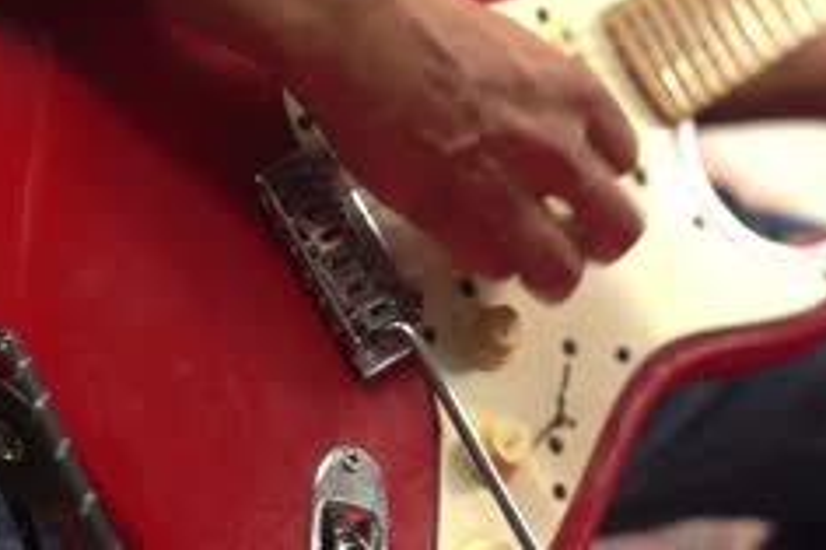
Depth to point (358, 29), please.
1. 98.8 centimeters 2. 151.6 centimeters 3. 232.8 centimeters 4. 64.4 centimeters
1. 98.8 centimeters
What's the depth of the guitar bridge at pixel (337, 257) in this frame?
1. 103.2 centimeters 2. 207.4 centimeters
1. 103.2 centimeters
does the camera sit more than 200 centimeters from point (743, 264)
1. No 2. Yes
1. No
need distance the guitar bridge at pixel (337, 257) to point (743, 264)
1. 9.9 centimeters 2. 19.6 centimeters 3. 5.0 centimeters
2. 19.6 centimeters
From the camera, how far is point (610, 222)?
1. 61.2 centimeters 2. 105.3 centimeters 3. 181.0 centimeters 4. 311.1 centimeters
2. 105.3 centimeters
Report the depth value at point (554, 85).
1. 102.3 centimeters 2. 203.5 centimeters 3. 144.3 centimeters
1. 102.3 centimeters
